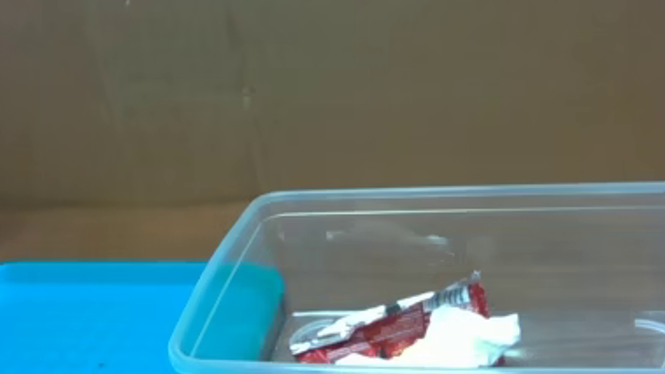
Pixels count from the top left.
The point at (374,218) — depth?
about 39.9 centimeters
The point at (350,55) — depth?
about 57.8 centimeters
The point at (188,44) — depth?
about 59.2 centimeters
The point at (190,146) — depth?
about 63.9 centimeters
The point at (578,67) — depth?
about 55.9 centimeters
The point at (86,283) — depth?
about 50.5 centimeters
